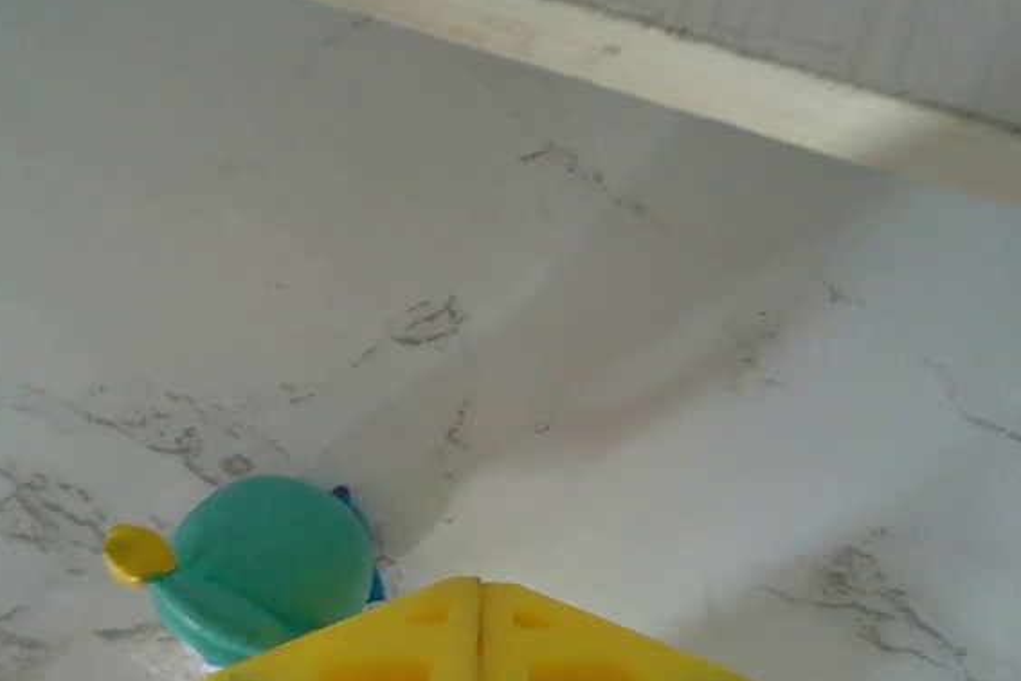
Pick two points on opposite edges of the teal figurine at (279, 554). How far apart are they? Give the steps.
Actual span ≈ 3.0 cm
Endpoints: (154, 603), (364, 522)
Apparent span = √((364 − 154)² + (603 − 522)²) = 225 px
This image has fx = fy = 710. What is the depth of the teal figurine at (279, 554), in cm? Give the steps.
Depth = focal length × actual span / apparent span = 710 × 3.0 / 225 = 9.5 cm
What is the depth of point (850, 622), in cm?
12.2
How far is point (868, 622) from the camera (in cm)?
12.2
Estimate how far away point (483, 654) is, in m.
0.070
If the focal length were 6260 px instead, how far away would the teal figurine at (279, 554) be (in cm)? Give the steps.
Depth = focal length × actual span / apparent span = 6260 × 3.0 / 225 = 83.5 cm
